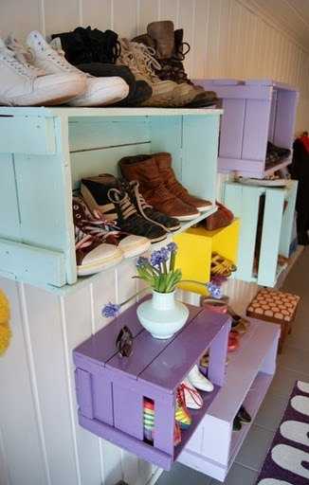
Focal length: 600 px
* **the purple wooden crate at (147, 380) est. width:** 0.48m.
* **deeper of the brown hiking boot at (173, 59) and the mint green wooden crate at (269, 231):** The mint green wooden crate.
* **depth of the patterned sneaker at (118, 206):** 1.44m.
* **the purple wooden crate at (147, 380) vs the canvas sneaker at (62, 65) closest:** The canvas sneaker.
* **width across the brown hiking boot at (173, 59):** 0.10m.
